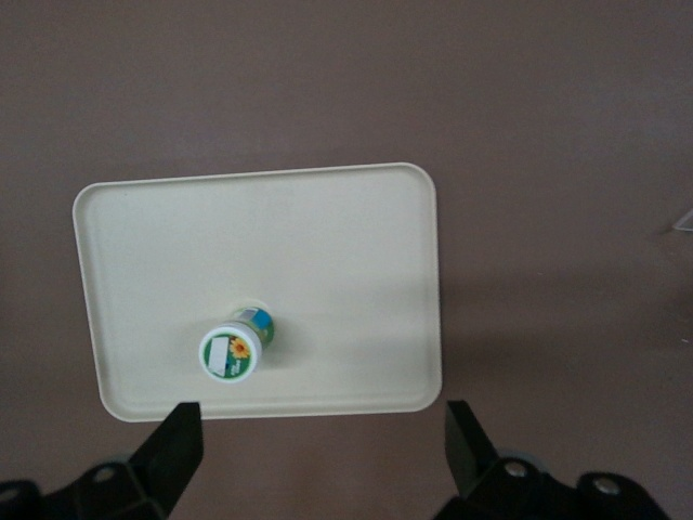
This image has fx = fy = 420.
Which object, the round flat lid at <229, 353> or the point at <485, 342>, has more distance to the camera?
Answer:
My answer is the point at <485, 342>.
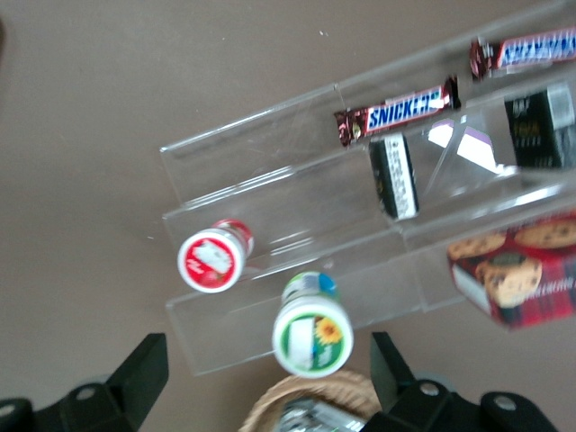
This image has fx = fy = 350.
Which object, the point at <450, 123> or the green gum at <312, 335>, has more distance to the camera?
Answer:
My answer is the point at <450, 123>.
